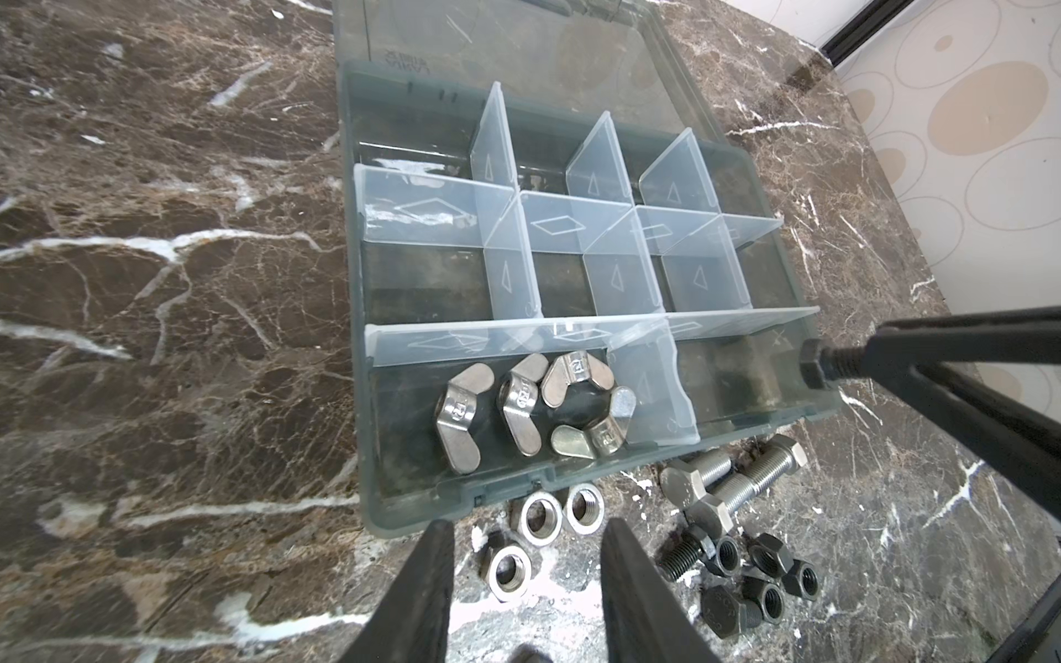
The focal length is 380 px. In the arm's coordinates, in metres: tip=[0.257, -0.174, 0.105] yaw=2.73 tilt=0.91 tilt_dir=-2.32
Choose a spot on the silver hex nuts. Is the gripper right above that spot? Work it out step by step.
Silver hex nuts: pixel (584, 509)
Spot straight below the gripper: (440, 519)
Offset right in the picture ≈ 0.079 m
Offset up in the picture ≈ 0.003 m
Picture right, in the arm's axes = (cos(yaw), sin(yaw)) = (cos(2.73), sin(2.73)) = (-0.916, 0.400)
Picture up, in the arm's axes = (-sin(yaw), cos(yaw)) = (-0.400, -0.916)
Move = offset right · picture right + offset up · picture up = 0.079 · (-0.916, 0.400) + 0.003 · (-0.400, -0.916) = (-0.074, 0.029) m
Goal = tip + move = (0.257, -0.174) + (-0.074, 0.029) = (0.183, -0.145) m
Length of the move = √((-0.074)² + 0.029²) = 0.079 m
Lined up (within 0.02 m)? 0.079 ≥ 0.02, so no
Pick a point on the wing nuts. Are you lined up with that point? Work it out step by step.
Wing nuts: pixel (520, 402)
Spot straight below the gripper: (440, 519)
Offset right in the picture ≈ 0.033 m
Offset up in the picture ≈ 0.052 m
Picture right, in the arm's axes = (cos(yaw), sin(yaw)) = (cos(2.73), sin(2.73)) = (-0.916, 0.400)
Picture up, in the arm's axes = (-sin(yaw), cos(yaw)) = (-0.400, -0.916)
Move = offset right · picture right + offset up · picture up = 0.033 · (-0.916, 0.400) + 0.052 · (-0.400, -0.916) = (-0.051, -0.034) m
Goal = tip + move = (0.257, -0.174) + (-0.051, -0.034) = (0.206, -0.208) m
Length of the move = √((-0.051)² + (-0.034)²) = 0.061 m
Lined up (within 0.02 m)? 0.061 ≥ 0.02, so no
